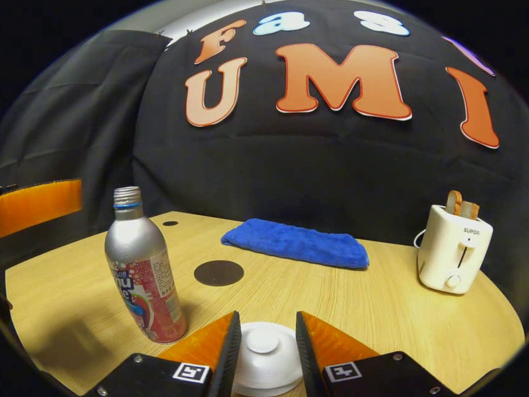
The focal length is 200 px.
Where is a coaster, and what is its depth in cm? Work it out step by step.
Position in the image: (218, 272)
Opposite edges: (193, 273), (244, 273)
Apparent span = 244 − 193 = 51 px
Real span ≈ 9.3 cm
Distance from the camera = focal length × real span ÷ apparent span = 200 × 9.3 ÷ 51 = 36.5 cm
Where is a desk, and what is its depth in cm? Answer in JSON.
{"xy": [364, 311], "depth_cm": 24.8}
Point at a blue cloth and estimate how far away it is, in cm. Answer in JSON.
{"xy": [295, 244], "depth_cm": 46.0}
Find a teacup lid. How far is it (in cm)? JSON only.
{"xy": [264, 365], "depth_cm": 11.2}
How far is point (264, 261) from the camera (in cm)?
41.1
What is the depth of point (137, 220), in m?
0.149
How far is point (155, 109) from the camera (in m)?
0.655
